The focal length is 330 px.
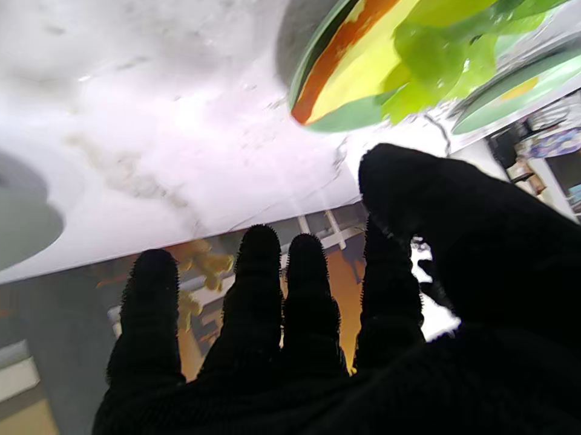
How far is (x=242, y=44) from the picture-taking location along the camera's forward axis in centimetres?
15.1

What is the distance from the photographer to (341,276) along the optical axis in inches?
34.71

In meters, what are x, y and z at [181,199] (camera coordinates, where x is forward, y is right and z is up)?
(0.296, -0.097, 0.016)

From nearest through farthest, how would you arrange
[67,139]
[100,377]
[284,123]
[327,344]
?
[327,344], [67,139], [284,123], [100,377]

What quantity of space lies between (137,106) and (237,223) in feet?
1.049

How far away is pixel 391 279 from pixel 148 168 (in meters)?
0.172

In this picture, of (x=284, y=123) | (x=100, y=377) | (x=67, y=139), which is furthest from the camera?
(x=100, y=377)

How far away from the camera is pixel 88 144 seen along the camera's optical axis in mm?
169

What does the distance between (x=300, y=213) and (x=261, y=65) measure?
1.449ft

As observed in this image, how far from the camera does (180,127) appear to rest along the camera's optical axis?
0.191m

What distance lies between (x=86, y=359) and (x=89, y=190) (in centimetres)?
27.4

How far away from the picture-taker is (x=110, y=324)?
41.9 centimetres

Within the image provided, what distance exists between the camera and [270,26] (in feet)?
0.487

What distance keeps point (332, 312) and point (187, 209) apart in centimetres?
24.0

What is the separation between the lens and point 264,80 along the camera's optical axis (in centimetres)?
18.4

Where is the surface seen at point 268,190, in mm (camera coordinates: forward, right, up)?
(384, -25, 31)

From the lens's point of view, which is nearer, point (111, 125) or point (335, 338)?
point (335, 338)

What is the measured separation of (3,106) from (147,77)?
0.180 ft

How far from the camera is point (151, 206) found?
11.03 inches

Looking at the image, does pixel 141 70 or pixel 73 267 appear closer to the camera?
pixel 141 70

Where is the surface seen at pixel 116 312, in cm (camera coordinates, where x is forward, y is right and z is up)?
(43.1, -22.6, -12.3)

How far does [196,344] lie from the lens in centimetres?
50.2

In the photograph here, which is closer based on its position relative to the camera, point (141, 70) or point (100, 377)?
point (141, 70)
